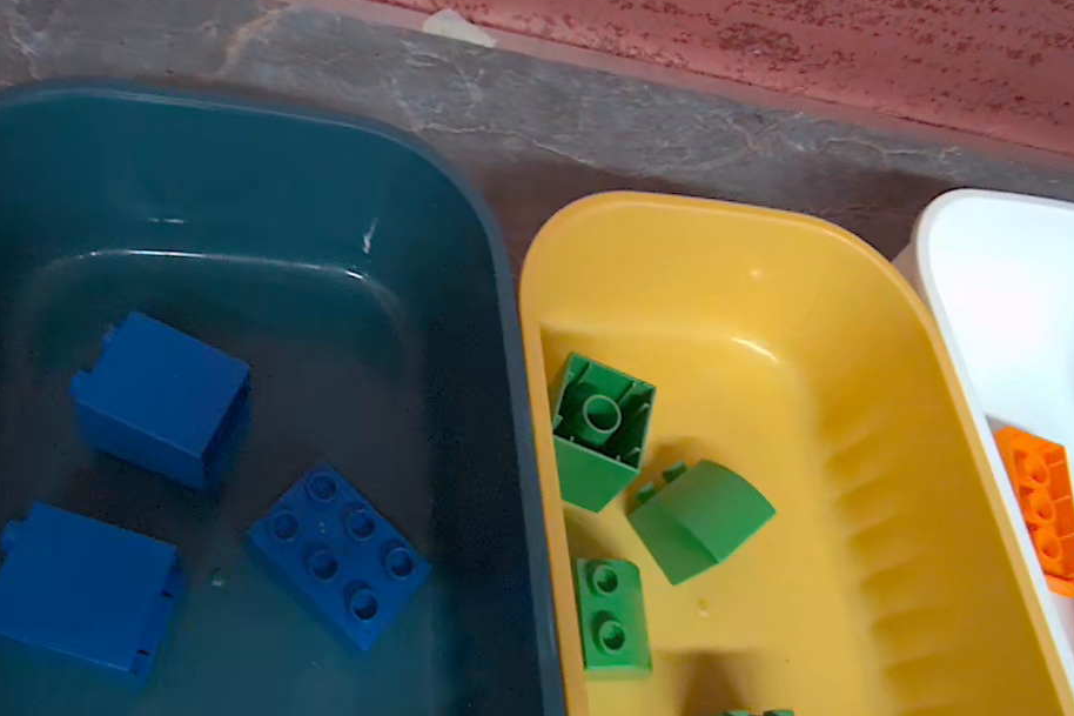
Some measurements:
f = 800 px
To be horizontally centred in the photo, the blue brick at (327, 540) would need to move right.
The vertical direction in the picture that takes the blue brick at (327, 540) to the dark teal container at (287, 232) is up.
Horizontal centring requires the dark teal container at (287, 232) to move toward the right.
